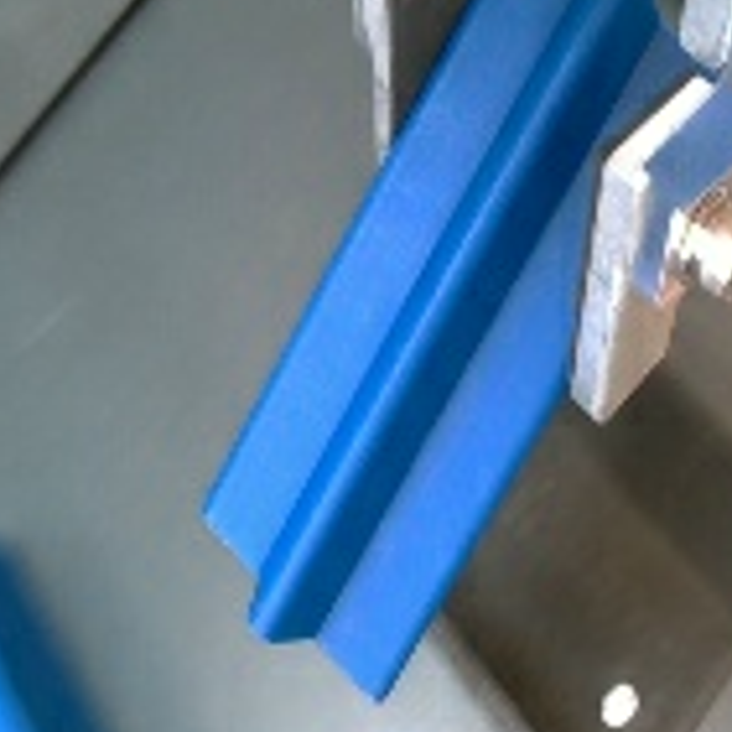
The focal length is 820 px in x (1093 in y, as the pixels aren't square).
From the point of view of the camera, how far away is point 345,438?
139 mm

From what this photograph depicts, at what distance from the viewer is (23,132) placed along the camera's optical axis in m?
0.433

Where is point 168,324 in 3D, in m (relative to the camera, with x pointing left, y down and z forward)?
(0.089, -0.013, 0.384)

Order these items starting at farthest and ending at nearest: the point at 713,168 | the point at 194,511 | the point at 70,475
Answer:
the point at 70,475
the point at 194,511
the point at 713,168

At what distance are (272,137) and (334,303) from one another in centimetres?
26.5

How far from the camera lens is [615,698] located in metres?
0.273

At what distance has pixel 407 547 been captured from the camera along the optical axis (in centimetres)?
14.4

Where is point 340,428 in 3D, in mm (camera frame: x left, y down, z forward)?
(4, 8, 141)

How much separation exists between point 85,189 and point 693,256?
1.200 ft

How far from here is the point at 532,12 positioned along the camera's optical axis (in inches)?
5.55

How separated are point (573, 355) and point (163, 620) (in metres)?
0.258

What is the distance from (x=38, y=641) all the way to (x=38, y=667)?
0.015 metres

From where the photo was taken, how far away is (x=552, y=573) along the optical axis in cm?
29.5

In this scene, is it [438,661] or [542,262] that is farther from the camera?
[438,661]

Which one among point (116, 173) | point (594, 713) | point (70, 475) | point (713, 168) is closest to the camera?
point (713, 168)

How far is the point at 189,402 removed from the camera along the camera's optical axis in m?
0.370

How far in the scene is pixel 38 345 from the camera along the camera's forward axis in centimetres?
40.3

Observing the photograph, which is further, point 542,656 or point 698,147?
point 542,656

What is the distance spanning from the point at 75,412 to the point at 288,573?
27.4cm

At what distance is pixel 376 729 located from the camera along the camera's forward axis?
0.307m

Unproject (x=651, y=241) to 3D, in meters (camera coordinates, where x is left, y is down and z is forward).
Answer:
(-0.038, -0.013, 0.106)

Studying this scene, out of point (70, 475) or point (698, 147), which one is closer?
point (698, 147)

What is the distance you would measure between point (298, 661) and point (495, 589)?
0.083 meters
